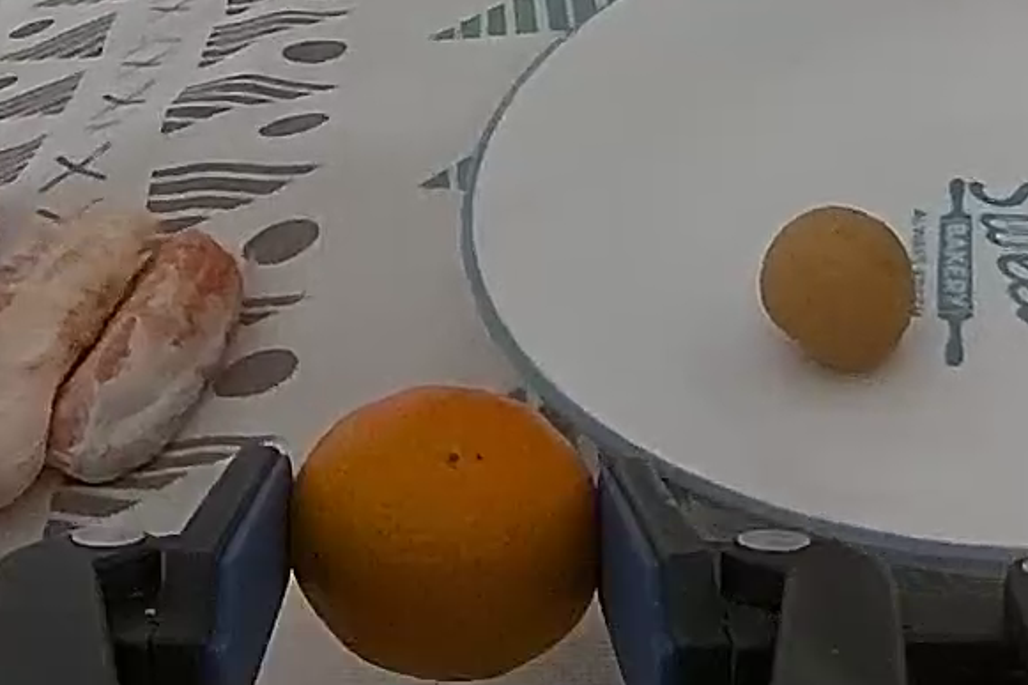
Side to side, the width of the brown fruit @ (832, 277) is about 3 centimeters.
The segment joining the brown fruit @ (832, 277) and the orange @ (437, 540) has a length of 11 centimeters.
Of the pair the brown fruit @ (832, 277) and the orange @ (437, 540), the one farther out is the brown fruit.
